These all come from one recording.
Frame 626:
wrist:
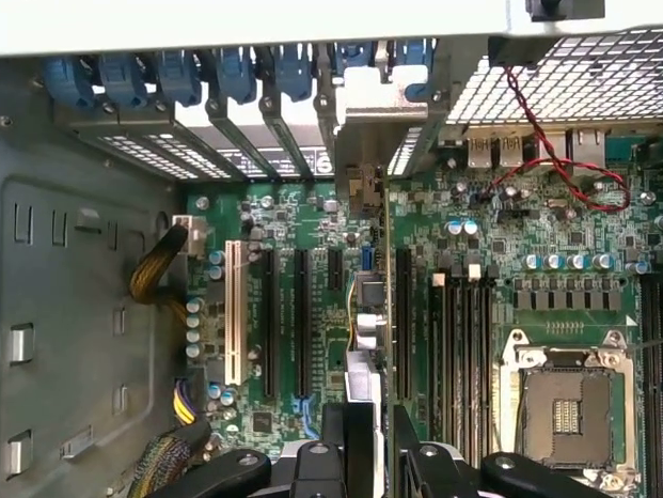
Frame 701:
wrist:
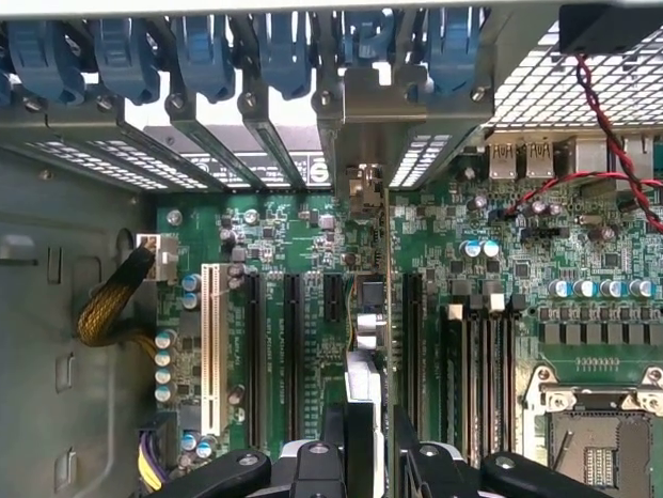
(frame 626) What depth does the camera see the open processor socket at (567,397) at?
243 mm
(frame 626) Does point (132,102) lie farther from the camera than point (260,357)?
No
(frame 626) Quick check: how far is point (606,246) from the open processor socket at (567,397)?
93 mm
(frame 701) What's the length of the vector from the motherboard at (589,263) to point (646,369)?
61 mm
